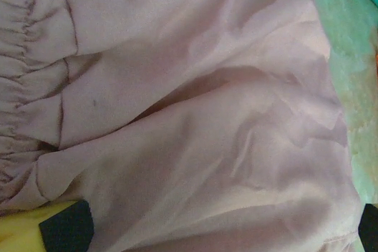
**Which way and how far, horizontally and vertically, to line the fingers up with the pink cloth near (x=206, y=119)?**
Left by 0.8 centimeters, then up by 1.1 centimeters

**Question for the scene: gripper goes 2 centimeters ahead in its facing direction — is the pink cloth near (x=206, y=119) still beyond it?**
Yes

